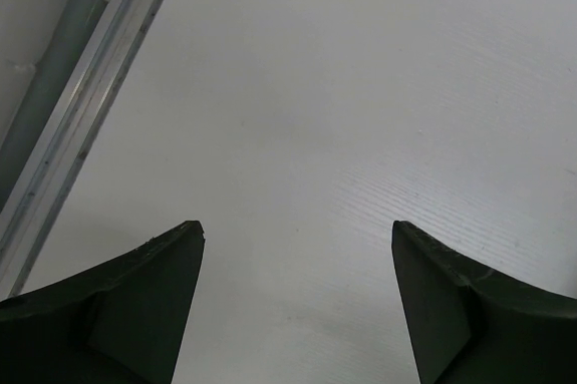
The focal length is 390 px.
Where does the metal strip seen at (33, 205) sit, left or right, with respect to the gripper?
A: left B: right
A

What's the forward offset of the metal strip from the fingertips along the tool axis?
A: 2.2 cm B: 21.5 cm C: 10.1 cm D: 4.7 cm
C

